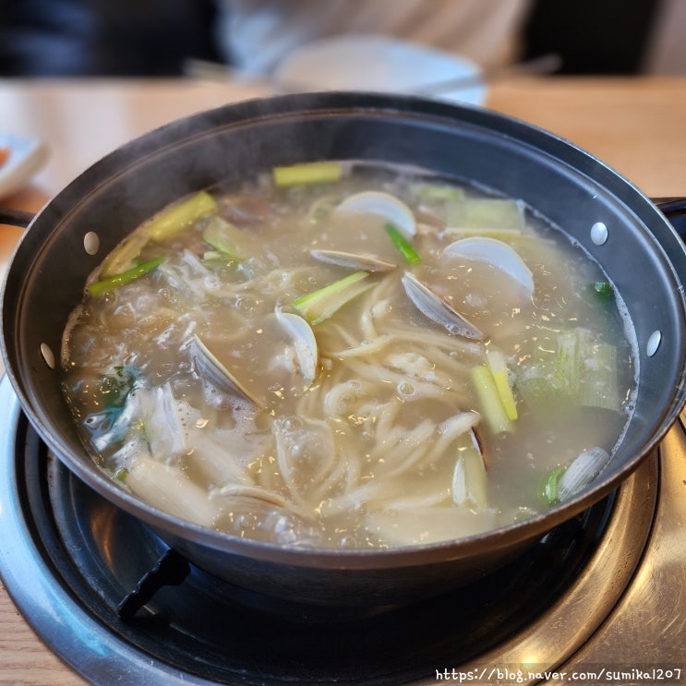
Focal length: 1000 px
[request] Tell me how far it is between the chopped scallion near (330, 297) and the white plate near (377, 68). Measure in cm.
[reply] 31.9 cm
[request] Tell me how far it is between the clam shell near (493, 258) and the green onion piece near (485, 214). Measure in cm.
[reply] 3.3 cm
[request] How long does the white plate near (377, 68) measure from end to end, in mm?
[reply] 145 mm
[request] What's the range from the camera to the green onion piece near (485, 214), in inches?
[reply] 20.0 in
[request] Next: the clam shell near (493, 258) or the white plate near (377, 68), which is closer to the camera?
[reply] The clam shell
